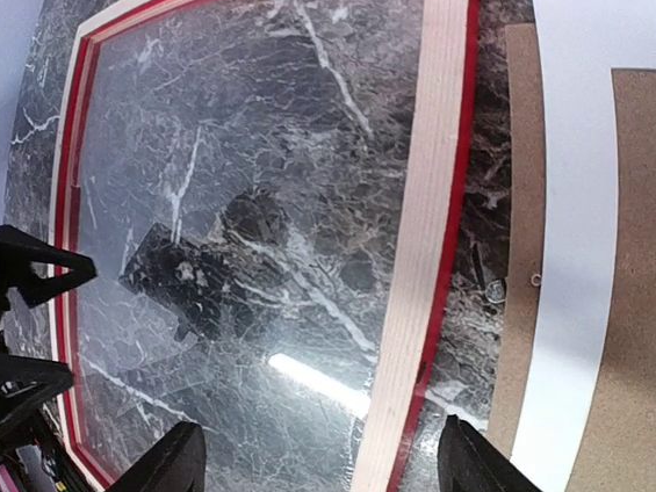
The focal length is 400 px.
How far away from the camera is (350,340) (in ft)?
0.541

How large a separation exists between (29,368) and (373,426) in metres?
0.170

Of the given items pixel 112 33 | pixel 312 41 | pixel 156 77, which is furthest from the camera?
pixel 112 33

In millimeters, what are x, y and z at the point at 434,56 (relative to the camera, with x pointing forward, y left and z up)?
(128, -38, 68)

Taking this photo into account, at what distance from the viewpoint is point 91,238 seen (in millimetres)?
288

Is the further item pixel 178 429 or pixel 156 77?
pixel 156 77

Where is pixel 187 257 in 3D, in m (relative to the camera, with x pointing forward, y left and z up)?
(0.218, 0.080, -0.006)

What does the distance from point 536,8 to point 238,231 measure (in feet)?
0.547

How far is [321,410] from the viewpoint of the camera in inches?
6.86

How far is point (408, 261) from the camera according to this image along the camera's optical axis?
5.38 inches

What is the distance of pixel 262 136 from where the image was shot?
185mm

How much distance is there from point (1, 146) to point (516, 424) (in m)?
0.714

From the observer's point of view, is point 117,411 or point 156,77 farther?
point 117,411

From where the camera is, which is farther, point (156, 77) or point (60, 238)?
point (60, 238)

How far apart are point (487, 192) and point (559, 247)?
0.032m

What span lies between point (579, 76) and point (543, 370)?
10.2 centimetres

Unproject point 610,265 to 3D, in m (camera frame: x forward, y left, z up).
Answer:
(0.108, -0.092, -0.006)

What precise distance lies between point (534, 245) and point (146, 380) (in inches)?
10.06

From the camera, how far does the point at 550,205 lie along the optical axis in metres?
0.117

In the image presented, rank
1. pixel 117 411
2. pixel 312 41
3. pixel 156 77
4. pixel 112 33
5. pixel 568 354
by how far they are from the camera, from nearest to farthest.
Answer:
pixel 568 354, pixel 312 41, pixel 156 77, pixel 112 33, pixel 117 411

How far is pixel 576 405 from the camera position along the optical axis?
0.113 m

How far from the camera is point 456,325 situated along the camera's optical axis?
13.7 cm

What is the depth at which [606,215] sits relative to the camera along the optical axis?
0.108 metres
